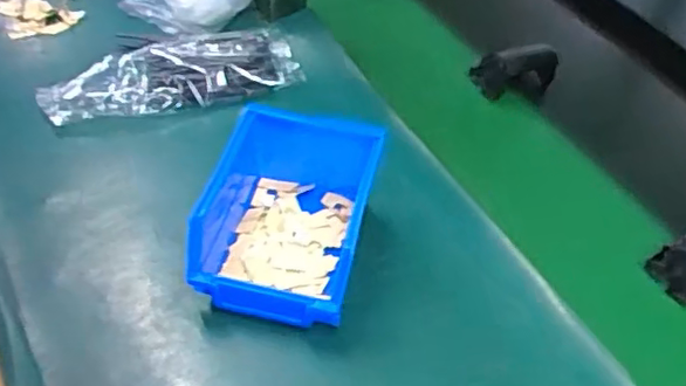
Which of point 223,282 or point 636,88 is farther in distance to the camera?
point 636,88

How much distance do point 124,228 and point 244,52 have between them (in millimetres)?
209

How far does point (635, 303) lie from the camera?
538 millimetres

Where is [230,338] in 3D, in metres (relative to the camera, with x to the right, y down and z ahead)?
(-0.078, 0.100, 0.490)

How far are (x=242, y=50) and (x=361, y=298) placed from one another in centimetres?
27.4

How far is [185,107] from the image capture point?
628 mm

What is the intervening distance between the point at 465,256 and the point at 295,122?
16.4cm

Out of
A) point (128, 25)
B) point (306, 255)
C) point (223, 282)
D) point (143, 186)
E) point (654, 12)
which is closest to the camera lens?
point (223, 282)

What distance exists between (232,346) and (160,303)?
62mm

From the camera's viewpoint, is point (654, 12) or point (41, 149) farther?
point (654, 12)

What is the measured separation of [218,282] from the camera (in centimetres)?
47.2

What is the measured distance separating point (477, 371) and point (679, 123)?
1.322 feet

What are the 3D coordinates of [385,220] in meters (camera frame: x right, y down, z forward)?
(0.033, 0.021, 0.556)

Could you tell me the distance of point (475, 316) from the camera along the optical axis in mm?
509

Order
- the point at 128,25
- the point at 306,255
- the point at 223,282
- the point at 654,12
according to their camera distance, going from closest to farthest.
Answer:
the point at 223,282 < the point at 306,255 < the point at 128,25 < the point at 654,12

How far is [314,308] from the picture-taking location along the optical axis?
1.530 ft

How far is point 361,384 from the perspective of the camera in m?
0.475

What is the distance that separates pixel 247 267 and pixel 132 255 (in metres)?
0.088

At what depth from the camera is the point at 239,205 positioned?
1.818ft

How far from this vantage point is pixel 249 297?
0.476 metres

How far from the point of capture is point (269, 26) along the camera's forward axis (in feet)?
2.289

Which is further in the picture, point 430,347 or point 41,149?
point 41,149

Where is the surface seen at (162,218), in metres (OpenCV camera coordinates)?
(-0.141, 0.020, 0.556)
